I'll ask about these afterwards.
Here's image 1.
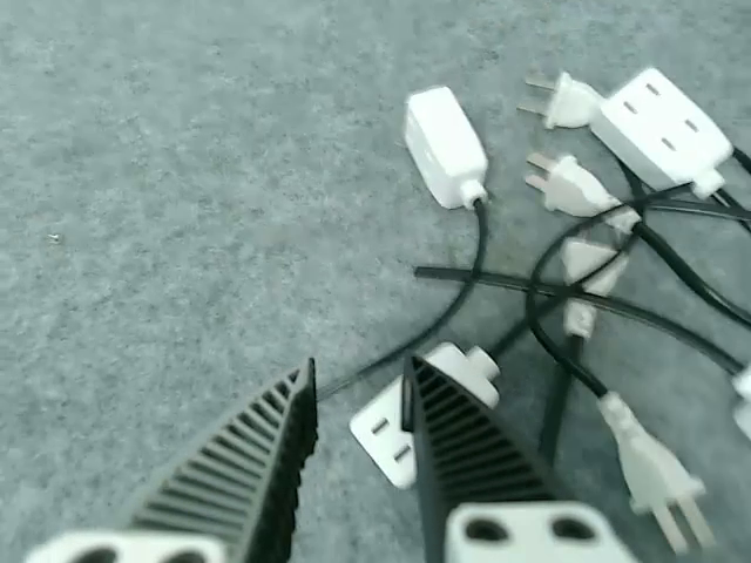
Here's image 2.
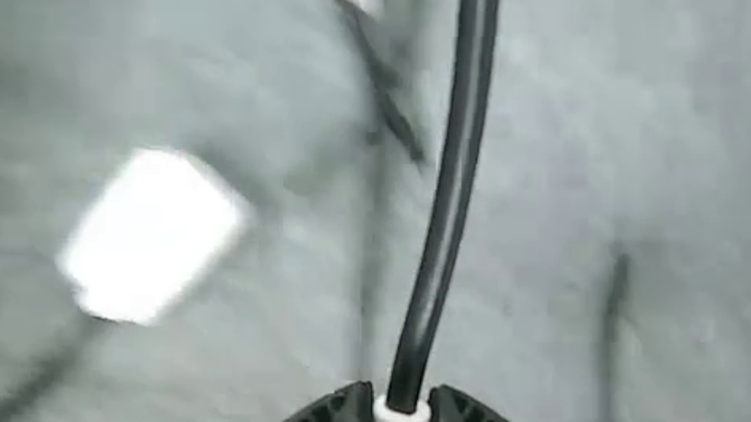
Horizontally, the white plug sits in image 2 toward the left.
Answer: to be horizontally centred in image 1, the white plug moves left.
